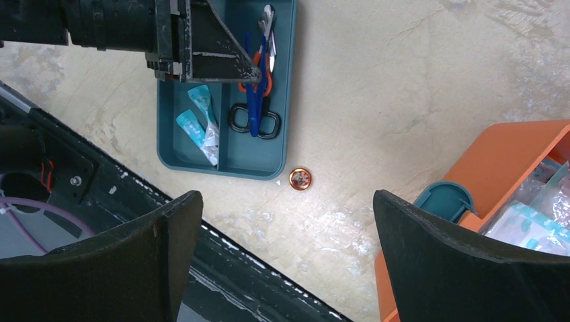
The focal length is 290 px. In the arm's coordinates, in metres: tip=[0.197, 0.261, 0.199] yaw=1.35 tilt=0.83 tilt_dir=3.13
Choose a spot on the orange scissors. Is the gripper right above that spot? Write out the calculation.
Orange scissors: pixel (267, 29)
Where the gripper would land: (326, 163)
Error right in the picture ≈ -0.063 m
Error up in the picture ≈ 0.149 m
Picture right, in the arm's axes = (cos(yaw), sin(yaw)) = (cos(1.35), sin(1.35)) = (0.219, 0.976)
Picture up, in the arm's axes = (-sin(yaw), cos(yaw)) = (-0.976, 0.219)
Move = error right · picture right + error up · picture up = -0.063 · (0.219, 0.976) + 0.149 · (-0.976, 0.219) = (-0.159, -0.029) m
New position = tip + move = (0.197, 0.261) + (-0.159, -0.029) = (0.038, 0.232) m
Length of the move = √((-0.159)² + (-0.029)²) = 0.162 m
Lined up (within 0.02 m)? 0.162 ≥ 0.02, so no
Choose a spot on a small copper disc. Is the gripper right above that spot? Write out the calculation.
Small copper disc: pixel (300, 177)
Where the gripper would land: (326, 163)
Error right in the picture ≈ -0.029 m
Error up in the picture ≈ -0.016 m
Picture right, in the arm's axes = (cos(yaw), sin(yaw)) = (cos(1.35), sin(1.35)) = (0.219, 0.976)
Picture up, in the arm's axes = (-sin(yaw), cos(yaw)) = (-0.976, 0.219)
Move = error right · picture right + error up · picture up = -0.029 · (0.219, 0.976) + (-0.016) · (-0.976, 0.219) = (0.009, -0.032) m
New position = tip + move = (0.197, 0.261) + (0.009, -0.032) = (0.206, 0.229) m
Length of the move = √(0.009² + (-0.032)²) = 0.033 m
Lined up (within 0.02 m)? 0.033 ≥ 0.02, so no
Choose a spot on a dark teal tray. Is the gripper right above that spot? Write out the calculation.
Dark teal tray: pixel (252, 155)
Where the gripper would land: (326, 163)
Error right in the picture ≈ -0.088 m
Error up in the picture ≈ 0.009 m
Picture right, in the arm's axes = (cos(yaw), sin(yaw)) = (cos(1.35), sin(1.35)) = (0.219, 0.976)
Picture up, in the arm's axes = (-sin(yaw), cos(yaw)) = (-0.976, 0.219)
Move = error right · picture right + error up · picture up = -0.088 · (0.219, 0.976) + 0.009 · (-0.976, 0.219) = (-0.028, -0.084) m
New position = tip + move = (0.197, 0.261) + (-0.028, -0.084) = (0.169, 0.177) m
Length of the move = √((-0.028)² + (-0.084)²) = 0.089 m
Lined up (within 0.02 m)? 0.089 ≥ 0.02, so no
